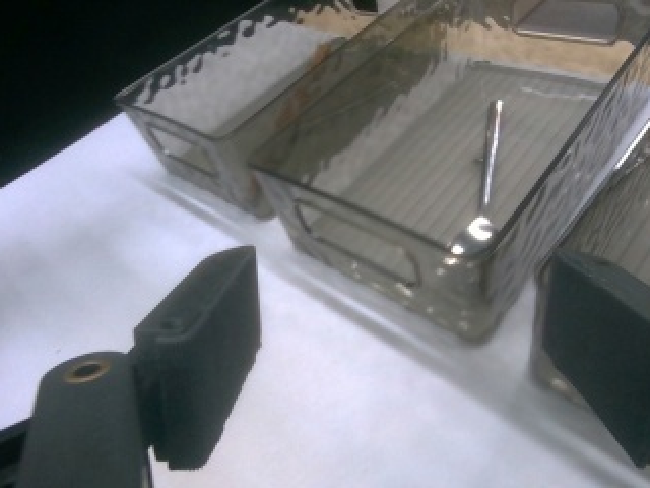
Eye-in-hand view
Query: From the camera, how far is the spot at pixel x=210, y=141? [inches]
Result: ~11 inches
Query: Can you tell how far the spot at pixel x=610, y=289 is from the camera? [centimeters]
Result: ~7 centimeters
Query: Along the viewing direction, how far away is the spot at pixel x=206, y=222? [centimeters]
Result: ~36 centimeters
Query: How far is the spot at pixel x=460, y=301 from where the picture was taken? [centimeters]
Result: ~20 centimeters
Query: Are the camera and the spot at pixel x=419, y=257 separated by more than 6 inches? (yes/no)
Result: yes
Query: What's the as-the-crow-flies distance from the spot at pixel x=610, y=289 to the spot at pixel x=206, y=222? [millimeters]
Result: ~319 millimeters
